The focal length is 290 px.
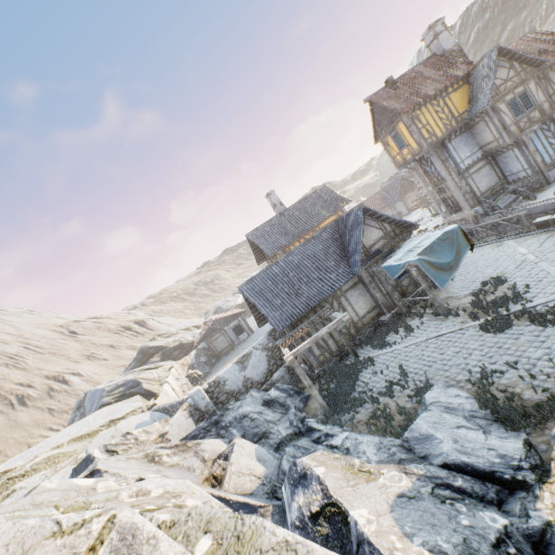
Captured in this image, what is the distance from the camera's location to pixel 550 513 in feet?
15.9

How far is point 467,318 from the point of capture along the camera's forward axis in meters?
12.2

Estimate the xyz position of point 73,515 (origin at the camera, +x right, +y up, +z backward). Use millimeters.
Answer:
(-2590, -3025, -3629)

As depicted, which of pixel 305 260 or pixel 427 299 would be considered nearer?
pixel 427 299

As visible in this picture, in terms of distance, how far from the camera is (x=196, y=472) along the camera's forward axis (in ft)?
31.6

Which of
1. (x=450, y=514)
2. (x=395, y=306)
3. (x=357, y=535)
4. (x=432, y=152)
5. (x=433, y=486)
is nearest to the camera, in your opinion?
(x=357, y=535)

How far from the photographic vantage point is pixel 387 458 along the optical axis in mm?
6941

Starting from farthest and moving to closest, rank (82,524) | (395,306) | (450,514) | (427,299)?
(395,306) > (427,299) > (450,514) > (82,524)

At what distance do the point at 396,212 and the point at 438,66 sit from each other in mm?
30600

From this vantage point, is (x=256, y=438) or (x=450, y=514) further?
(x=256, y=438)

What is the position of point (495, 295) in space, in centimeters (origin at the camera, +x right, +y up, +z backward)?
(928, -80, -1240)

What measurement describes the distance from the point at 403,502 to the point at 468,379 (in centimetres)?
505

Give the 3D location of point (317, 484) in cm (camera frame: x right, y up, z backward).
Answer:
(84, -436, -608)

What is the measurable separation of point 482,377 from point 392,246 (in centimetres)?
937

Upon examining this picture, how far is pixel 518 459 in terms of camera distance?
19.6 feet

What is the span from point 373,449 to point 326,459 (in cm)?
138

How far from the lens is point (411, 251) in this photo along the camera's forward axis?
14490 mm

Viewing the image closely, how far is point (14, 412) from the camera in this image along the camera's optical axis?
45.8 metres

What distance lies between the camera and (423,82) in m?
22.3

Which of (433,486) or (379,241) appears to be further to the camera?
(379,241)

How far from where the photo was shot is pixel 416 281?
1702 centimetres

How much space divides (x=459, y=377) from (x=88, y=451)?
1695cm

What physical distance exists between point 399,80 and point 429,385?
24.2 meters
